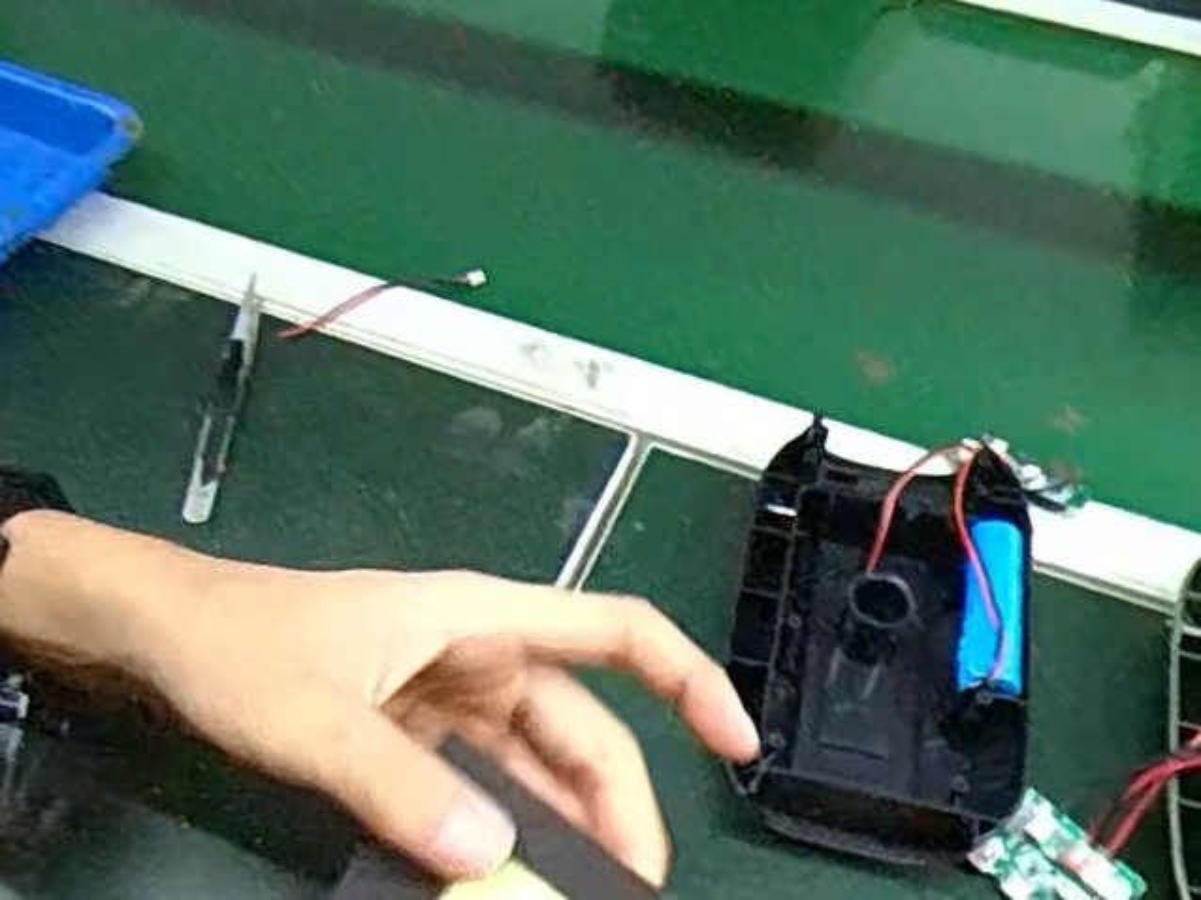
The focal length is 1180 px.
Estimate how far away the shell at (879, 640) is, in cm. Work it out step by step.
Edges: (820, 420), (820, 847)
Physical size parallel to the image plane ~ 14.5 cm
Apparent size = 847 - 420 = 427 px
Distance = focal length * physical size / apparent size = 1180 * 14.5 / 427 = 40.1 cm
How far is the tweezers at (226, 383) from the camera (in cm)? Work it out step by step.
Edges: (257, 279), (188, 524)
Physical size parallel to the image plane ~ 10.2 cm
Apparent size = sqrt((257 - 188)**2 + (524 - 279)**2) = 255 px
Distance = focal length * physical size / apparent size = 1180 * 10.2 / 255 = 47.2 cm
